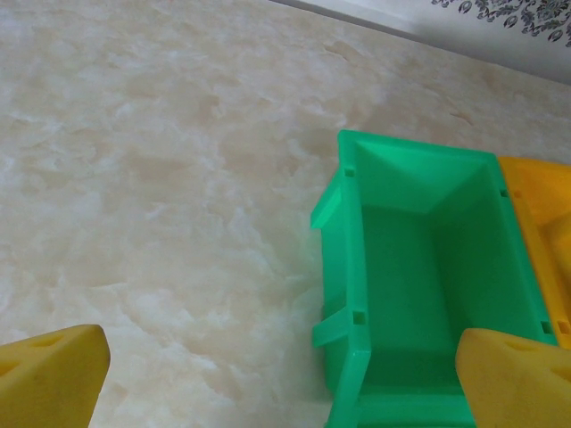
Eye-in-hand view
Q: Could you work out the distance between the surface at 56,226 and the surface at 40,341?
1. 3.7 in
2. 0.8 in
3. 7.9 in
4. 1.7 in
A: 3. 7.9 in
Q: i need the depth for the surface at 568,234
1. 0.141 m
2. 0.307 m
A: 2. 0.307 m
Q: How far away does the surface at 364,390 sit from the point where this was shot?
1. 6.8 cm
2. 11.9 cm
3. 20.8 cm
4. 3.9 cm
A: 3. 20.8 cm
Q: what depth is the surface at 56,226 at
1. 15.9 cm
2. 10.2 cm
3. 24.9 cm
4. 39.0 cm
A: 3. 24.9 cm
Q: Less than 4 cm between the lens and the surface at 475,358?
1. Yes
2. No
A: 2. No
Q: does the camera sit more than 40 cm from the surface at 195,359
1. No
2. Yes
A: 1. No
